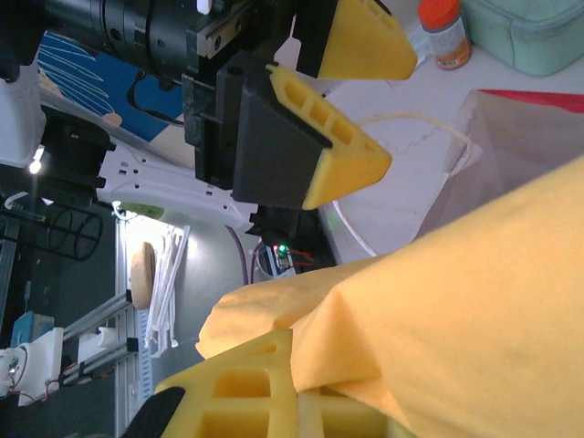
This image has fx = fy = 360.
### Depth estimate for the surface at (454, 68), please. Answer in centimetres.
54.6 centimetres

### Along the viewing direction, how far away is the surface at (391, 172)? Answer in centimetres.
55.7 centimetres

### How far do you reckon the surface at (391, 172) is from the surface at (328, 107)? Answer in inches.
17.3 inches

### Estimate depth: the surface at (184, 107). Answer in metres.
0.165 metres

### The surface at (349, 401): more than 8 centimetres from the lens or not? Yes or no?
No

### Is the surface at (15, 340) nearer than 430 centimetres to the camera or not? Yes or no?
Yes

